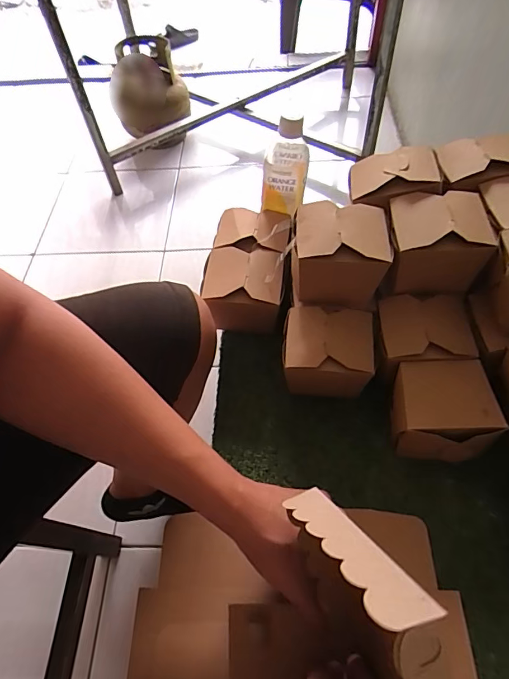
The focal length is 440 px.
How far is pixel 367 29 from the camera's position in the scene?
1912mm

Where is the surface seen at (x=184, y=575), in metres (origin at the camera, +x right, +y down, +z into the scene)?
(-0.070, 0.239, 0.441)

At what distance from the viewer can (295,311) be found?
1.697ft

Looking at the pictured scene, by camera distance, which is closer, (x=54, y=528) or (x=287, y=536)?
(x=287, y=536)

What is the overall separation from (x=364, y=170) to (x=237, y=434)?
0.35m

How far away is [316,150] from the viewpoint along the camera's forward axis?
4.786ft

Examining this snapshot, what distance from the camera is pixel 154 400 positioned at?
1.220 feet

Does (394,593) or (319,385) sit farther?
(319,385)

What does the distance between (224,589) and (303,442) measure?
0.17 metres

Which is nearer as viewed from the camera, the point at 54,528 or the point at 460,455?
the point at 460,455

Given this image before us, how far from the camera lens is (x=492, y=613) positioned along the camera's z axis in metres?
0.42

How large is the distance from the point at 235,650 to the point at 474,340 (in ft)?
1.29

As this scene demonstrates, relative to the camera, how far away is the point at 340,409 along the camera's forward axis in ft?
1.73

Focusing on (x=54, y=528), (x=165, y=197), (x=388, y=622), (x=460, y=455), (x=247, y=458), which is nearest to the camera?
(x=388, y=622)

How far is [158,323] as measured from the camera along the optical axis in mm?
466

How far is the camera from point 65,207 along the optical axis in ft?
5.51

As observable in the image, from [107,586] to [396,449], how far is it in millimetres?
664

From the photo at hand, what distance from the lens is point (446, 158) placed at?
52.6cm

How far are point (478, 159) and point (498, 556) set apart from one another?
435 millimetres

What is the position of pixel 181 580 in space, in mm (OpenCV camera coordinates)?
(-73, 242, 438)

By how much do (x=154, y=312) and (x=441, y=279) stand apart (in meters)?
0.32

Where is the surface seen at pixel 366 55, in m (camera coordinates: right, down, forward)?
(0.497, -1.263, 1.940)

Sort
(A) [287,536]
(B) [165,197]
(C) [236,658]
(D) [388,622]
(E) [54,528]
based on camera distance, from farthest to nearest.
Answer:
(B) [165,197]
(E) [54,528]
(C) [236,658]
(A) [287,536]
(D) [388,622]
